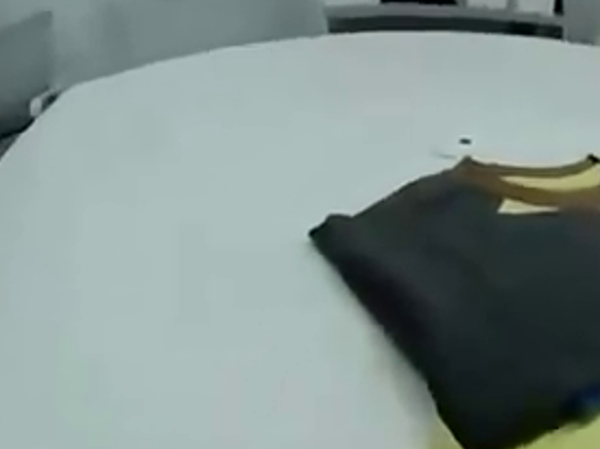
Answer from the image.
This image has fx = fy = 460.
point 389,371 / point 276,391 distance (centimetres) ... 5
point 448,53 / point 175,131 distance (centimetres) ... 46
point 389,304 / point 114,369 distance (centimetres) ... 13
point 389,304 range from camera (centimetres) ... 19
